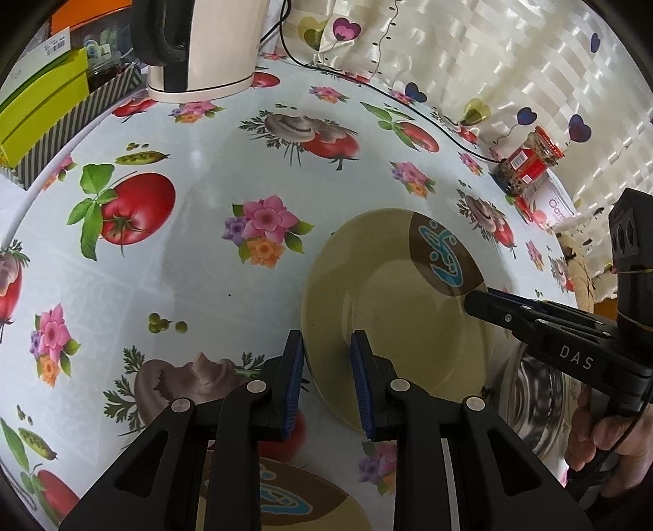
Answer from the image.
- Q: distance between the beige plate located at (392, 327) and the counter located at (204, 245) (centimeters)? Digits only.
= 12.8
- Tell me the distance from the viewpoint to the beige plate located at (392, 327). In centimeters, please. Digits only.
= 14.8
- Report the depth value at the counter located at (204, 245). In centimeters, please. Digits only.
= 14.7
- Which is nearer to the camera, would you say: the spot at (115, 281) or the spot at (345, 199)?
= spot at (115, 281)
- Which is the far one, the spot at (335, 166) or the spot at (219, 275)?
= spot at (335, 166)
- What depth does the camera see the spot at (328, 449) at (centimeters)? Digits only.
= 11.9
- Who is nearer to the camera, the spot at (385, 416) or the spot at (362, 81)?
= spot at (385, 416)
